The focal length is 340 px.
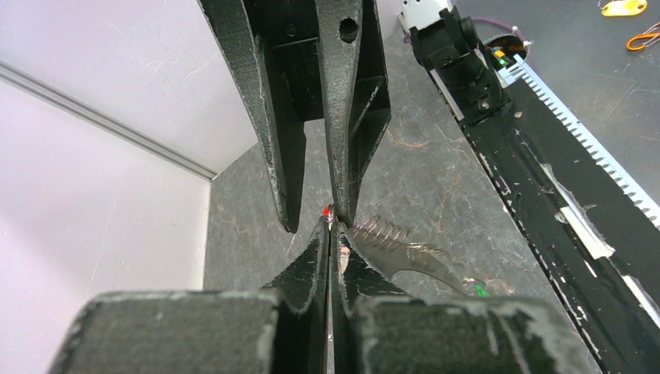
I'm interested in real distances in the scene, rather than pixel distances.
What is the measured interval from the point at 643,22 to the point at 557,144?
0.642 feet

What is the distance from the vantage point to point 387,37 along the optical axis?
815mm

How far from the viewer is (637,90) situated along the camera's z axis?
413 mm

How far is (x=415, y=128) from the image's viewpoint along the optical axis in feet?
2.022

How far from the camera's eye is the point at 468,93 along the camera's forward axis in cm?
55.7

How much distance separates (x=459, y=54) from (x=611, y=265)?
0.329 m

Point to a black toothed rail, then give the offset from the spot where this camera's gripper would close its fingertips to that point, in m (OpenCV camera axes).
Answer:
(545, 179), offset (0.278, -0.030, 0.290)

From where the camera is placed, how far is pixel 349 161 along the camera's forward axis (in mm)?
147

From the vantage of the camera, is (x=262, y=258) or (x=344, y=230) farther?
(x=262, y=258)

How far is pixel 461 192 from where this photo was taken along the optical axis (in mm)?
506

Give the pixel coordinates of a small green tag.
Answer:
(481, 291)

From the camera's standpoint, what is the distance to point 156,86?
831 millimetres

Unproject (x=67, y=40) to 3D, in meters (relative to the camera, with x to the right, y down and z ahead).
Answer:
(-0.579, -0.319, 0.719)

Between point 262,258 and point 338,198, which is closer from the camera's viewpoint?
point 338,198

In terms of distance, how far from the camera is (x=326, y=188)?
70.1cm

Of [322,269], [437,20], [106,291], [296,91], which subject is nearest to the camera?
[322,269]

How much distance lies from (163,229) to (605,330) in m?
0.897

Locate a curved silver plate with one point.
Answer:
(405, 251)

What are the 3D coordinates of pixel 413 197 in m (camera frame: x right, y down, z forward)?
(0.130, 0.016, 0.559)

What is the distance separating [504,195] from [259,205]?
1.830 feet
